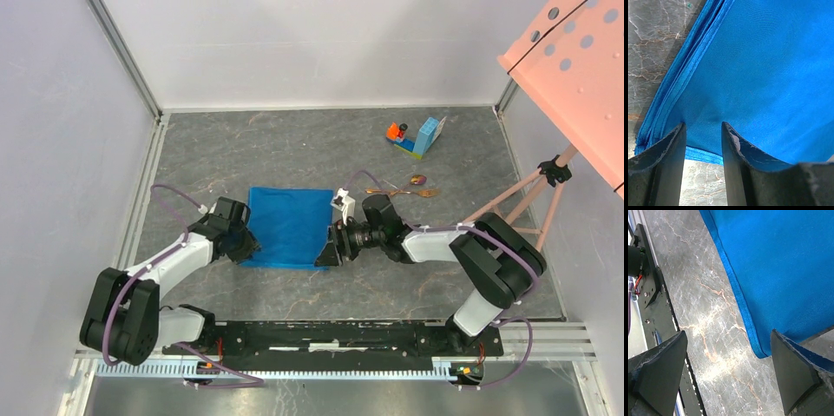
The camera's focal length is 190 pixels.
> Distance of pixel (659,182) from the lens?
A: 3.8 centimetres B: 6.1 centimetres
B
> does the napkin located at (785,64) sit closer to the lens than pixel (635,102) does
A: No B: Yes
A
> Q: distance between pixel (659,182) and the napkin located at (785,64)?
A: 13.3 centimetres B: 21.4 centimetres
A
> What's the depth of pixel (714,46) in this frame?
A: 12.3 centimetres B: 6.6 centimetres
A
